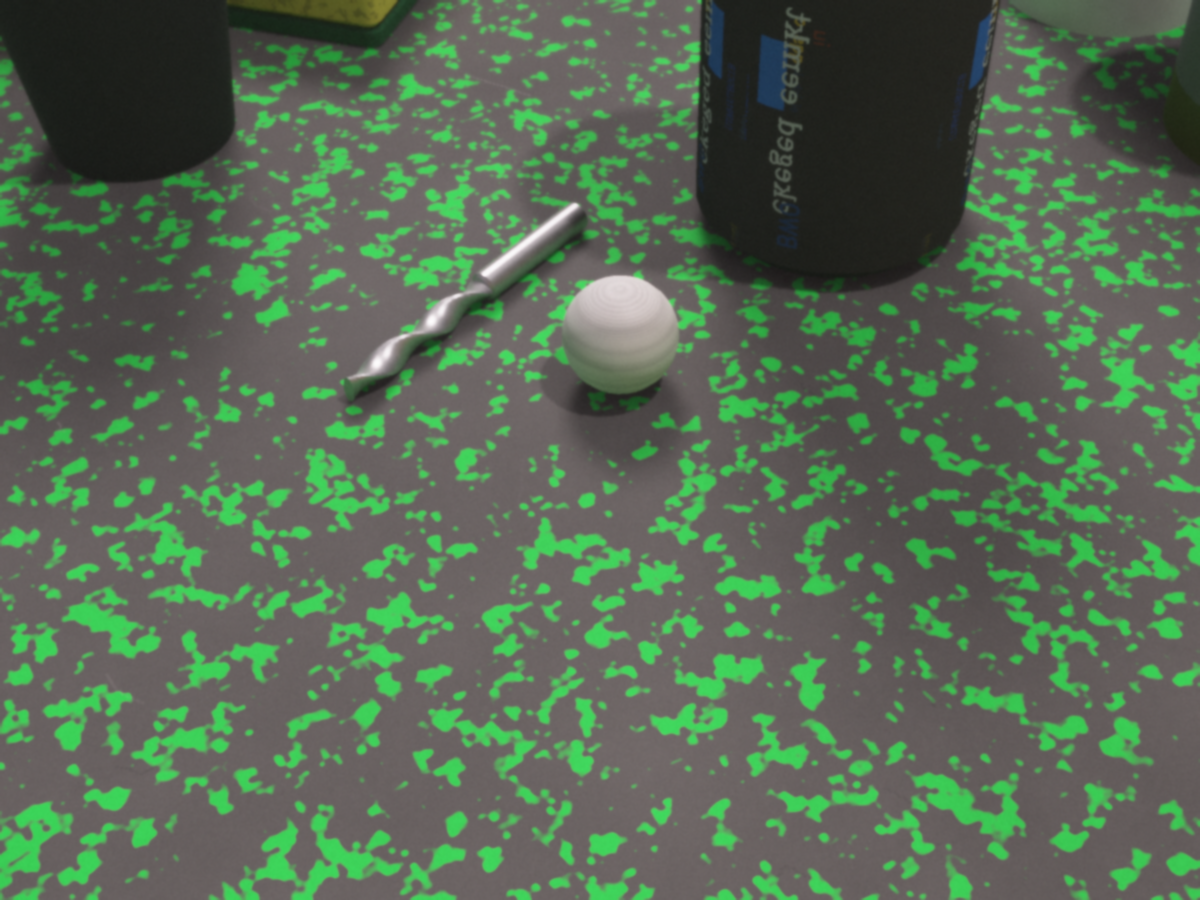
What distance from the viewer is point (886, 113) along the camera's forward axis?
345mm

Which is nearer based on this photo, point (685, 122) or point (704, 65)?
point (704, 65)

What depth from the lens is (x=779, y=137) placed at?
1.163 ft

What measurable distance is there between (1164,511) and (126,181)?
266 millimetres

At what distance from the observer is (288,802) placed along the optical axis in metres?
0.282

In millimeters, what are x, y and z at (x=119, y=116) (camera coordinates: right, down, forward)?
(-119, -83, 400)

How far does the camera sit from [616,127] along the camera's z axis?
1.415ft

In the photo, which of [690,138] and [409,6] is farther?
[409,6]

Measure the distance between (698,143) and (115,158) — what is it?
14.9cm

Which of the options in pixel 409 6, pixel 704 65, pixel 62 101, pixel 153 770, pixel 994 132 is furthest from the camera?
pixel 409 6

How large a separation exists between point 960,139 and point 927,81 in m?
0.025

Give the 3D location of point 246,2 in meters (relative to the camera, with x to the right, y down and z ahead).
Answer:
(-0.102, -0.129, 0.464)

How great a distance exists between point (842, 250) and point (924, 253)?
0.073 ft

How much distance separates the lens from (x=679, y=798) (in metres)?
0.281

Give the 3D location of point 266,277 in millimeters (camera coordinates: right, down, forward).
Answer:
(-80, -42, 388)

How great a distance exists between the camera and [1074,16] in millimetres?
458

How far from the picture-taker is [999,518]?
1.074ft

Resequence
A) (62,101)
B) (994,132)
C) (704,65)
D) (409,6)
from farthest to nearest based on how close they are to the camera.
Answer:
(409,6), (994,132), (62,101), (704,65)

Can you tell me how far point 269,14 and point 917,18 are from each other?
0.213 meters

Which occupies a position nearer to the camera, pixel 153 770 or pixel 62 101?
pixel 153 770

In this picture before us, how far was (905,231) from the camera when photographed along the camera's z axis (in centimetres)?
37.0

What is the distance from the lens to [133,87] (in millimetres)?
395

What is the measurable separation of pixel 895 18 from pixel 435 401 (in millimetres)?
127
